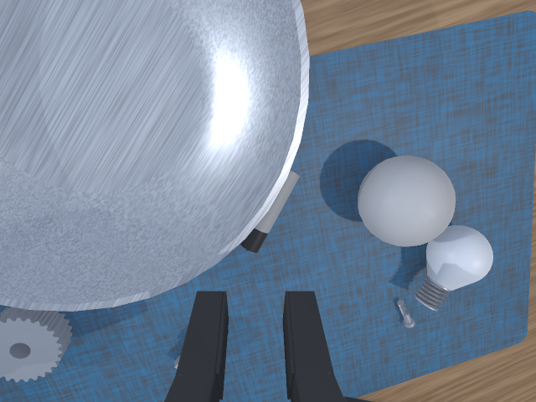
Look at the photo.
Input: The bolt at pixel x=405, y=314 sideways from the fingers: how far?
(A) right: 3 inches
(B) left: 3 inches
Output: (A)
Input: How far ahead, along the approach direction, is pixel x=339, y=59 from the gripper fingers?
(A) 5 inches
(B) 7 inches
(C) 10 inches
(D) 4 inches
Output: (D)
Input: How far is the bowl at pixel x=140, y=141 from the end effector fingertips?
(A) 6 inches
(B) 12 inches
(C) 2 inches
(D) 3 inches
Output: (D)
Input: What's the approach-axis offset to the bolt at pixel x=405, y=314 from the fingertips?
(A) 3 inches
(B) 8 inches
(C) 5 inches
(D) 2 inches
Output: (D)
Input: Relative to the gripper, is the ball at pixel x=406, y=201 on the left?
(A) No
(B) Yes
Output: (A)
